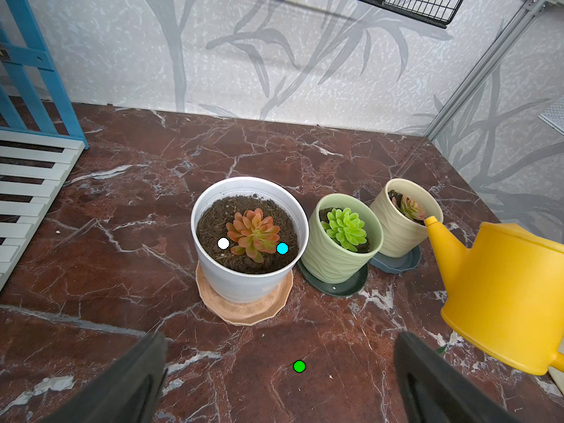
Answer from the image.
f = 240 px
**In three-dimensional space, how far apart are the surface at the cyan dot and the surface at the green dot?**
About 145 millimetres, straight-line.

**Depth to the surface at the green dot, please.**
The depth is 300 millimetres.

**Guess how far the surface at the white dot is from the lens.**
Looks like 260 millimetres.

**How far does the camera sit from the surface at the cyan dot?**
The depth is 282 millimetres.

